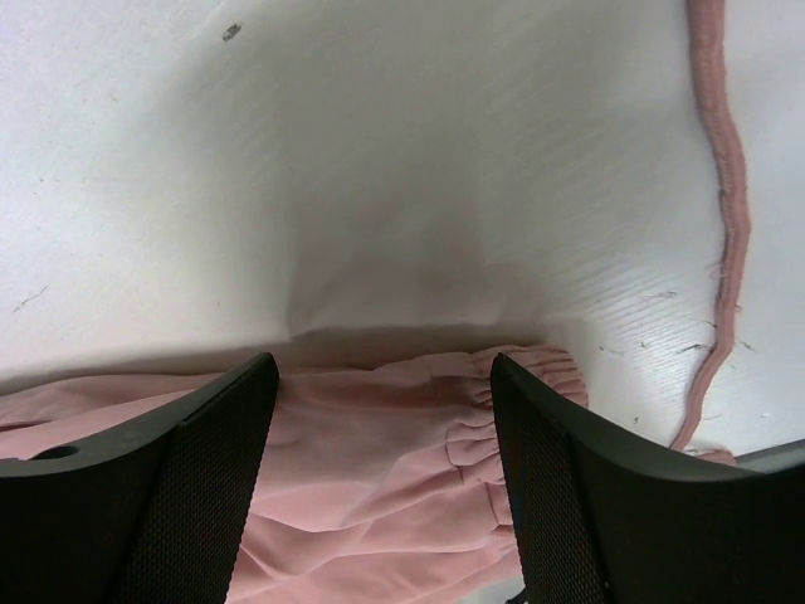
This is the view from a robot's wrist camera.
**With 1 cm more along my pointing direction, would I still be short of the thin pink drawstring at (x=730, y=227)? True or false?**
true

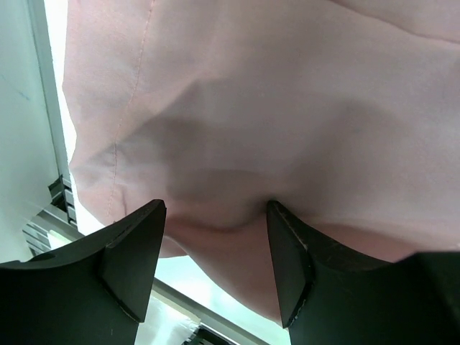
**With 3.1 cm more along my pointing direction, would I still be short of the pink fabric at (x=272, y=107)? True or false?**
false

